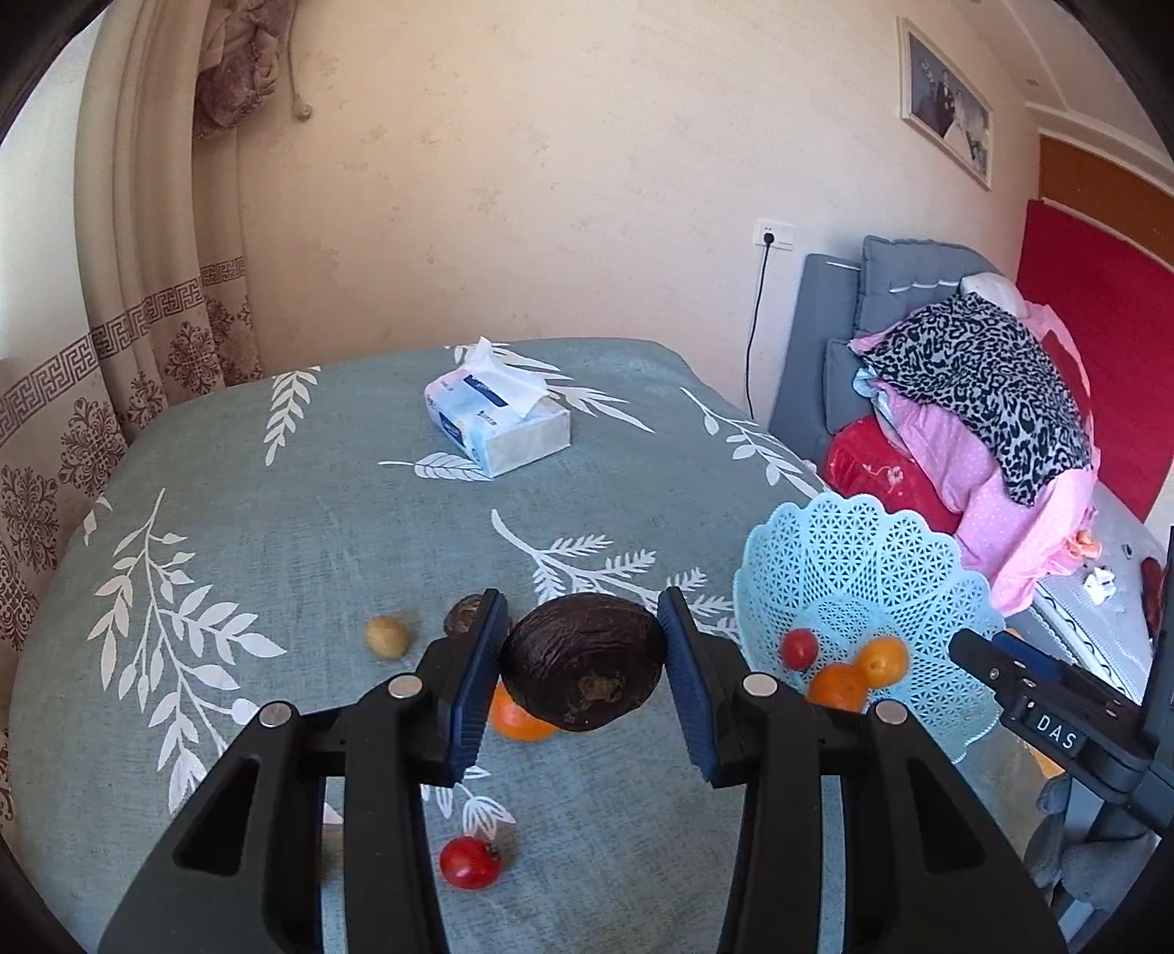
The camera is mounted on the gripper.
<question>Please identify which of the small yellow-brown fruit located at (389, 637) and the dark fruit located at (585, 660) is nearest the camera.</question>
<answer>The dark fruit.</answer>
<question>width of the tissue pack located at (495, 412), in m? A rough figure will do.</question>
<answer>0.09 m.</answer>
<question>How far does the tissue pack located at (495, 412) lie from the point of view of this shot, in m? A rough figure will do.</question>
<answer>0.39 m.</answer>
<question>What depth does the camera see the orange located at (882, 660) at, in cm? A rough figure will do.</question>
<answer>22 cm.</answer>
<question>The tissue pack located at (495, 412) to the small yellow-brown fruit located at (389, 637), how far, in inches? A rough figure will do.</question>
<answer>8 in.</answer>
